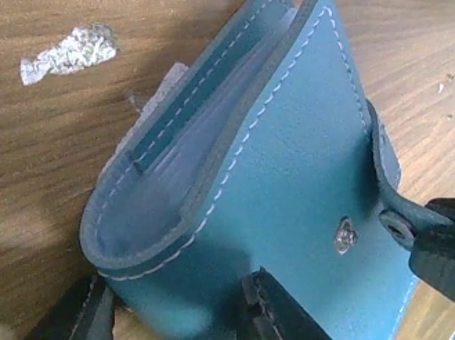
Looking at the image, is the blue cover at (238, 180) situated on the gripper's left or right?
Right.

